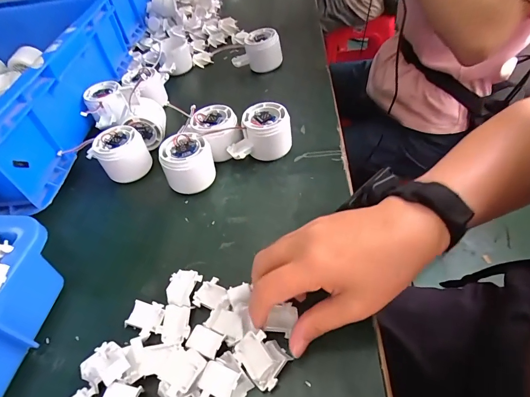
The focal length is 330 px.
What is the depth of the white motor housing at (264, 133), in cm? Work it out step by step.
Endpoints: (266, 101), (266, 161)
Actual span ≈ 7.5 cm
Span in pixels = 161 - 101 = 60 px
Depth = focal length × actual span / span in pixels = 330 × 7.5 / 60 = 41.2 cm
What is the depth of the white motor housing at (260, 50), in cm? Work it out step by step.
Endpoints: (231, 59), (282, 59)
Actual span ≈ 8.7 cm
Span in pixels = 282 - 231 = 51 px
Depth = focal length × actual span / span in pixels = 330 × 8.7 / 51 = 56.3 cm
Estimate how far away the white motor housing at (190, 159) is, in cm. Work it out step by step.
Endpoints: (187, 132), (187, 194)
Actual span ≈ 7.3 cm
Span in pixels = 194 - 132 = 62 px
Depth = focal length × actual span / span in pixels = 330 × 7.3 / 62 = 38.9 cm
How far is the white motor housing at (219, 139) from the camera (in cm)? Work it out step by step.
Endpoints: (195, 112), (231, 158)
Actual span ≈ 7.5 cm
Span in pixels = √((231 - 195)² + (158 - 112)²) = 58 px
Depth = focal length × actual span / span in pixels = 330 × 7.5 / 58 = 42.7 cm
